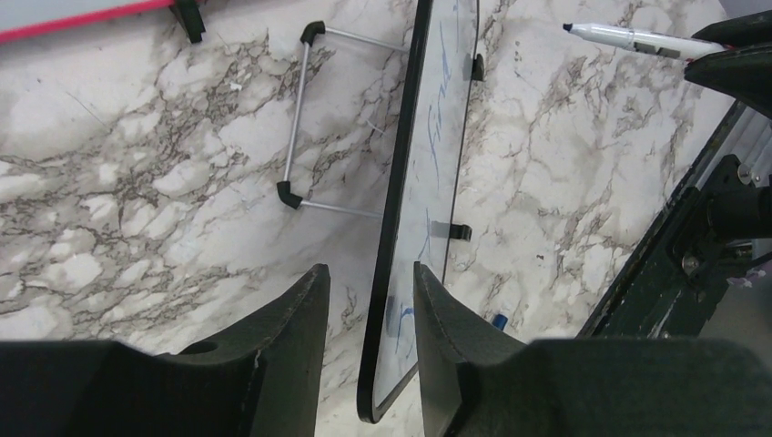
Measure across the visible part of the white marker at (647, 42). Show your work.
True span ~ 7.0 cm
Edges: (564, 28), (710, 53)
Span in pixels = sqrt((710 - 564)**2 + (53 - 28)**2) = 148 px
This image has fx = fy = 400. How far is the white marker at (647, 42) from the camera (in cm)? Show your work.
Depth = focal length * true span / span in pixels = 400 * 7.0 / 148 = 18.9 cm
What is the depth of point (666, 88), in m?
0.514
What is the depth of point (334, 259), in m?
0.328
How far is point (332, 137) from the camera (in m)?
0.337
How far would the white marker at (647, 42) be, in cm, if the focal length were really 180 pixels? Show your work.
Depth = focal length * true span / span in pixels = 180 * 7.0 / 148 = 8.5 cm
